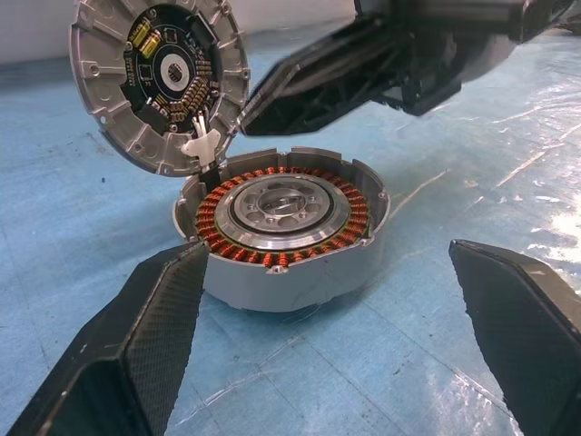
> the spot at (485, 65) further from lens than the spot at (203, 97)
no
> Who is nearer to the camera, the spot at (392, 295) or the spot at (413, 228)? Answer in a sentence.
Of the spot at (392, 295) and the spot at (413, 228), the shallower in depth is the spot at (392, 295).
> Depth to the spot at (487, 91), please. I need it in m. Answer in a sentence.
From where the picture was taken, the spot at (487, 91) is about 0.418 m away.
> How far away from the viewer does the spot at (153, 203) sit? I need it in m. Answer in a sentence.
Looking through the camera, the spot at (153, 203) is about 0.217 m away.
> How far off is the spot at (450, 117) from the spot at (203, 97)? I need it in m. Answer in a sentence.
The vector from the spot at (203, 97) to the spot at (450, 117) has a length of 0.264 m.
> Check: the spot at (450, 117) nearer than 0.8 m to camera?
yes
